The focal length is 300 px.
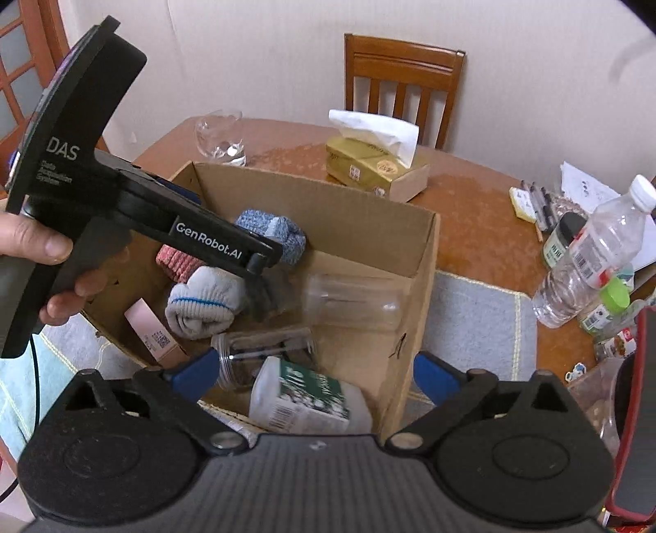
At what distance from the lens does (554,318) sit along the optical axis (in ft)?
0.926

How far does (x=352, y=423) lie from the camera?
0.641ft

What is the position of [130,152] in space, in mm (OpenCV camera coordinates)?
(-1257, -864, 1642)

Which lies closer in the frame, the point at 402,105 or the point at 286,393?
the point at 286,393

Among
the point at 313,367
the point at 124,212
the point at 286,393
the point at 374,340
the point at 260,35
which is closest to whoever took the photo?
the point at 124,212

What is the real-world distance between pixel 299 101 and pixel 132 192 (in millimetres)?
1144

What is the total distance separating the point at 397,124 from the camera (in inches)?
13.63

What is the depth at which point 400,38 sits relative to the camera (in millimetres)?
715

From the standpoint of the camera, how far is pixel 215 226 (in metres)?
0.141

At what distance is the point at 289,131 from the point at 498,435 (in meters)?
0.618

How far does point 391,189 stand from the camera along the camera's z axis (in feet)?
1.232

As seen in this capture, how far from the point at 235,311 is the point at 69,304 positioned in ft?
0.600

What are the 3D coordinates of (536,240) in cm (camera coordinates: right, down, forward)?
(34.0, -6.3, 38.1)

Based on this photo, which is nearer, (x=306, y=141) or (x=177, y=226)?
(x=177, y=226)

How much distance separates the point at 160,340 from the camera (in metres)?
0.268

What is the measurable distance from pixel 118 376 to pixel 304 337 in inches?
8.70

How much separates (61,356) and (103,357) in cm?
8.1

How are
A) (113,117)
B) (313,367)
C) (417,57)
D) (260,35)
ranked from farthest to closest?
1. (113,117)
2. (260,35)
3. (417,57)
4. (313,367)

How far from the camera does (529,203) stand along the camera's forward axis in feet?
1.367

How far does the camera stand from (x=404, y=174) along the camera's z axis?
377 mm

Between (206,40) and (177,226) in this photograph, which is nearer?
(177,226)

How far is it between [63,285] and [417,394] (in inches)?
11.68

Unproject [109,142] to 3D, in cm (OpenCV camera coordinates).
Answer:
(-144.9, -96.6, 160.7)
